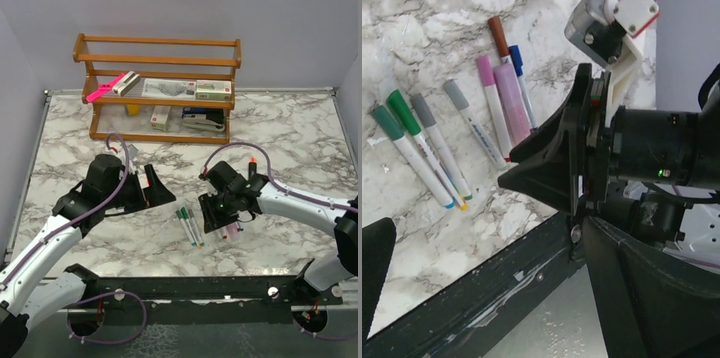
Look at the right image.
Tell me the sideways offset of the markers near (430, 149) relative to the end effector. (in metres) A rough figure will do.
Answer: 0.06 metres to the left
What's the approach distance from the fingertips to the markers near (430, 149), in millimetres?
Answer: 142 millimetres
